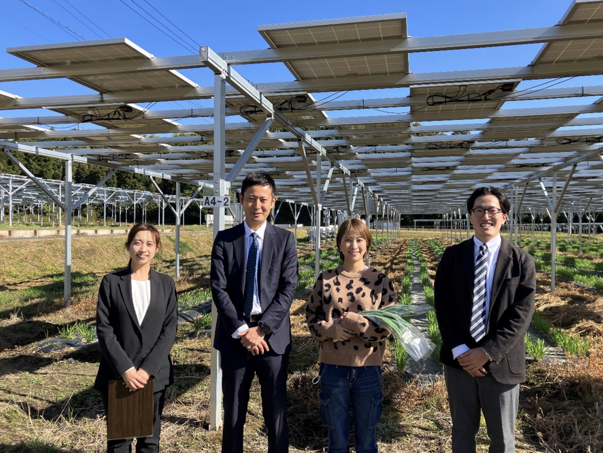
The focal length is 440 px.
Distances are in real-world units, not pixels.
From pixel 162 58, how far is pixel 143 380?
3.23m

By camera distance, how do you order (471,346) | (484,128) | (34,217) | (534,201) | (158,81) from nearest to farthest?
(471,346) < (158,81) < (484,128) < (534,201) < (34,217)

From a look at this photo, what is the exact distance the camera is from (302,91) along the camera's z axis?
16.1 feet

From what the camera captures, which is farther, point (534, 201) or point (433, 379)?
point (534, 201)

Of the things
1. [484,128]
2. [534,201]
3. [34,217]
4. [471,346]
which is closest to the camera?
[471,346]

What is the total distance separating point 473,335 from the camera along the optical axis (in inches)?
88.1

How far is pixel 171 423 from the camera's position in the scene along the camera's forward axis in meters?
3.35

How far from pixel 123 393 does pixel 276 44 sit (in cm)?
316

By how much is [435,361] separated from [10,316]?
647cm

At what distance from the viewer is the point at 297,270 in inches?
109

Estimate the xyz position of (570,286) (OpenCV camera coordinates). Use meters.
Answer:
(5.75, 1.29, 9.42)

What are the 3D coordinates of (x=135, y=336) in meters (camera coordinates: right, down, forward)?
(-0.92, 0.61, 2.44)

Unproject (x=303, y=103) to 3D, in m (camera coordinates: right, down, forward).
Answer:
(0.02, -1.55, 5.58)

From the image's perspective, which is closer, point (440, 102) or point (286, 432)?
point (286, 432)

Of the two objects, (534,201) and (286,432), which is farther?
(534,201)

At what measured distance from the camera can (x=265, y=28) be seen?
12.4ft

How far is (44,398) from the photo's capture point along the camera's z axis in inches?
153

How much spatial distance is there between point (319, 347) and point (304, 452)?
0.94 m

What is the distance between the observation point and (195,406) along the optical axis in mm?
3671

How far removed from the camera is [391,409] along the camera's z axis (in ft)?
12.0

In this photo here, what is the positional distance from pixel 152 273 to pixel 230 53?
7.75ft

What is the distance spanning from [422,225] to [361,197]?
4138 cm

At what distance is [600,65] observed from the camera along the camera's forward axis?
4.25 m
